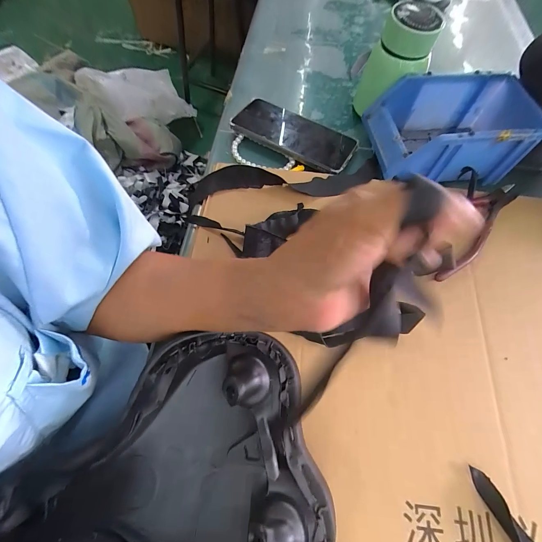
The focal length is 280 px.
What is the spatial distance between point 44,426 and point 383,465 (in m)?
0.26

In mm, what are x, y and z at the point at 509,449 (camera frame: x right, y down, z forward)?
(198, 148, 234)

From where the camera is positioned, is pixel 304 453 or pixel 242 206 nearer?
pixel 304 453

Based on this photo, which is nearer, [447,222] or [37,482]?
[447,222]

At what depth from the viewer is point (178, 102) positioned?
1424 mm

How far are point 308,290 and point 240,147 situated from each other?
311mm

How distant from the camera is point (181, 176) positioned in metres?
1.26

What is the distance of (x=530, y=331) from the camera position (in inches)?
10.96

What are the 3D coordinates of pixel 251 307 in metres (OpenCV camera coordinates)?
(-0.011, 0.022, 0.167)

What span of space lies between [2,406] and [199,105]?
6.204 ft

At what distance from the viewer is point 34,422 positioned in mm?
194

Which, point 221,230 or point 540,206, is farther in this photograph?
point 540,206

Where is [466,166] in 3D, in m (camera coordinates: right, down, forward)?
(0.238, -0.127, 0.344)

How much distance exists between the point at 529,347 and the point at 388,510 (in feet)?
0.66

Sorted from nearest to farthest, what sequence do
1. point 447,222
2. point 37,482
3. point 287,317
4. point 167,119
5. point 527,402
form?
point 447,222 → point 287,317 → point 37,482 → point 527,402 → point 167,119

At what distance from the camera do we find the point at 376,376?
0.799 ft

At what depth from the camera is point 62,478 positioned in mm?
192

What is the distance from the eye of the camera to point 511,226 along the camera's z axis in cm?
32.7

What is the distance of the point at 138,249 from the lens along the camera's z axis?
224mm

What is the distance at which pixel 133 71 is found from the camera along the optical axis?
4.772 feet

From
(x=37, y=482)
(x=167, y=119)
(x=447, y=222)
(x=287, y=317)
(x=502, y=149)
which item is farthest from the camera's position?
(x=167, y=119)

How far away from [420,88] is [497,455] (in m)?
0.41

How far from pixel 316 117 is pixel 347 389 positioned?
14.94 inches
